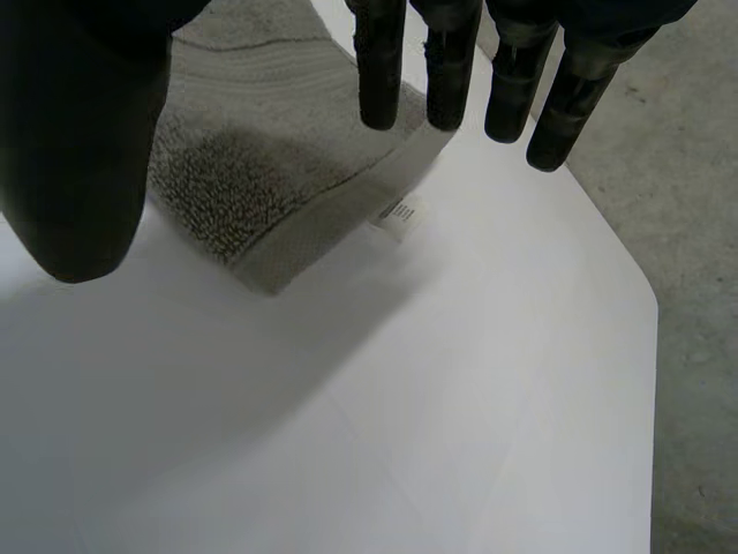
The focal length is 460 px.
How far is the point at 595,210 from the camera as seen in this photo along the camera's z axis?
23.21 inches

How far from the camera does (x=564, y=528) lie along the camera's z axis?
0.793 ft

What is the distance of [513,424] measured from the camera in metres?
0.250

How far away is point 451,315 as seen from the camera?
0.256m

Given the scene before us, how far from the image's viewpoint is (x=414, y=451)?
19.6 centimetres

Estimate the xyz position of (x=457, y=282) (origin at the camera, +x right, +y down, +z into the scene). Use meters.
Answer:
(0.056, 0.005, 0.275)

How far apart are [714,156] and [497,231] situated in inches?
14.14

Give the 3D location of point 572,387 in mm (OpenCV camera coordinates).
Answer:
(144, 79, 313)

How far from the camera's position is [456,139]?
15.37 inches

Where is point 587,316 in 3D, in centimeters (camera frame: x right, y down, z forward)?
(19.2, 3.8, 39.1)

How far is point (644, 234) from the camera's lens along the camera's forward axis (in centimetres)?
58.6

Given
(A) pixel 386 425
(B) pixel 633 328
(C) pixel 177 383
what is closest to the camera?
(C) pixel 177 383

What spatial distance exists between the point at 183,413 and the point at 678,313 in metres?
0.657

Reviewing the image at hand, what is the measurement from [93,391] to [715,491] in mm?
843

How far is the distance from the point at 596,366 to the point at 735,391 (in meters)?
0.401

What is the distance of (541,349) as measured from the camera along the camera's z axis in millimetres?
307

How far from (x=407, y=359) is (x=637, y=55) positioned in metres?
0.514

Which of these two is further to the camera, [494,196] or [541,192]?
[541,192]

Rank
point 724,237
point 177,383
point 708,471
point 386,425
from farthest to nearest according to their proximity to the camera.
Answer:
point 708,471, point 724,237, point 386,425, point 177,383

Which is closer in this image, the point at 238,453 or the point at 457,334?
the point at 238,453

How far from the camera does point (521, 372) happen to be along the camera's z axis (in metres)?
0.277

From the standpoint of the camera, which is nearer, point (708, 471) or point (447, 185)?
point (447, 185)

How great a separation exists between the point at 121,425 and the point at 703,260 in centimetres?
65.7
